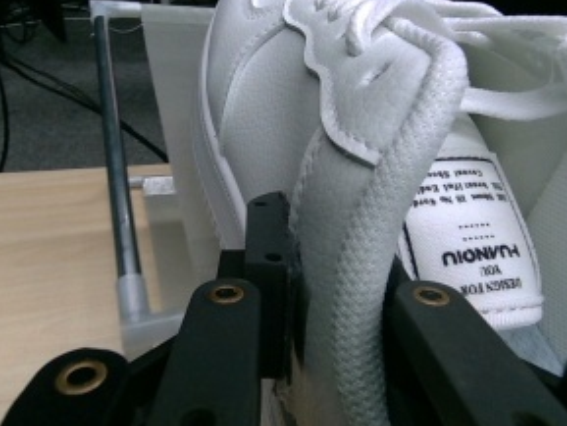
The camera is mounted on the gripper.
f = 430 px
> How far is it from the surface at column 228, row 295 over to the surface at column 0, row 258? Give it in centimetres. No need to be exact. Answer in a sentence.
The estimated distance from the surface at column 0, row 258 to the surface at column 228, row 295 is 37 centimeters.
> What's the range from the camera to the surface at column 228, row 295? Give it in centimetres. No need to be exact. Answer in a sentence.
The surface at column 228, row 295 lies at roughly 7 centimeters from the camera.
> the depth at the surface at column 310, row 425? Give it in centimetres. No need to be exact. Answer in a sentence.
The z-distance from the camera to the surface at column 310, row 425 is 8 centimeters.
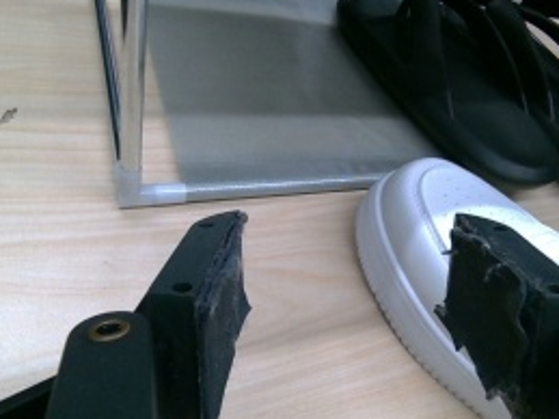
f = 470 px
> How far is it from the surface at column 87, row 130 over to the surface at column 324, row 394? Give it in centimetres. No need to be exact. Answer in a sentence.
The estimated distance from the surface at column 324, row 394 to the surface at column 87, row 130 is 20 centimeters.
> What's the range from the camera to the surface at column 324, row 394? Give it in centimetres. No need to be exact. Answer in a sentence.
The surface at column 324, row 394 lies at roughly 22 centimeters from the camera.
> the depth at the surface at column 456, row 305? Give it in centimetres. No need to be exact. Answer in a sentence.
The z-distance from the camera to the surface at column 456, row 305 is 10 centimeters.
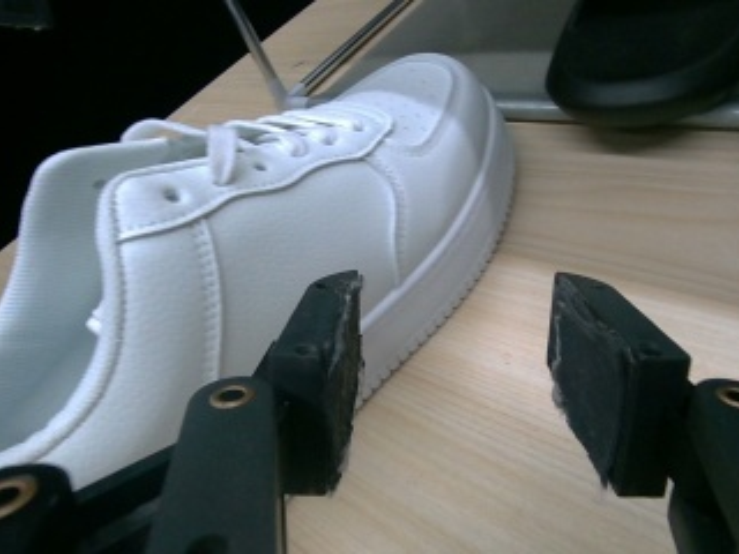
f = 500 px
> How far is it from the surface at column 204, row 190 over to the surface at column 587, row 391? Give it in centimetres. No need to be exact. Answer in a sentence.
The estimated distance from the surface at column 587, row 391 to the surface at column 204, row 190 is 11 centimeters.
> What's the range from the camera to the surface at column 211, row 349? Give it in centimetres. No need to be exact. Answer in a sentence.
The surface at column 211, row 349 lies at roughly 14 centimeters from the camera.
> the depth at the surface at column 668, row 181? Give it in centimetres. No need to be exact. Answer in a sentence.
The z-distance from the camera to the surface at column 668, row 181 is 20 centimeters.
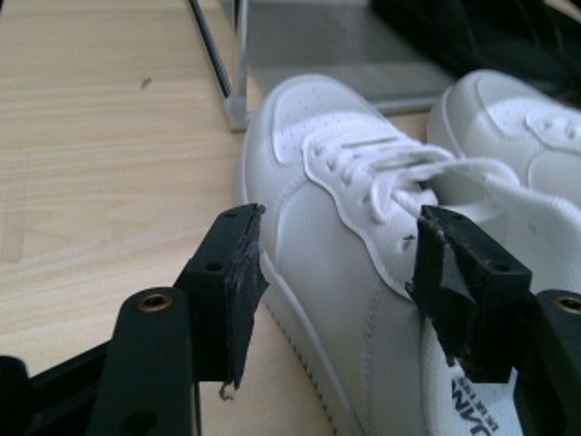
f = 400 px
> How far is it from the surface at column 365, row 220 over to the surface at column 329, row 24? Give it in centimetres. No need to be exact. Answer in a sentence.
The estimated distance from the surface at column 329, row 24 to the surface at column 365, row 220 is 33 centimeters.
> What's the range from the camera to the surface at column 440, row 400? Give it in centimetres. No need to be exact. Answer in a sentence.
The surface at column 440, row 400 lies at roughly 10 centimeters from the camera.
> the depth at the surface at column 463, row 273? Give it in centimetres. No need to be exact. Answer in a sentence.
The z-distance from the camera to the surface at column 463, row 273 is 8 centimeters.
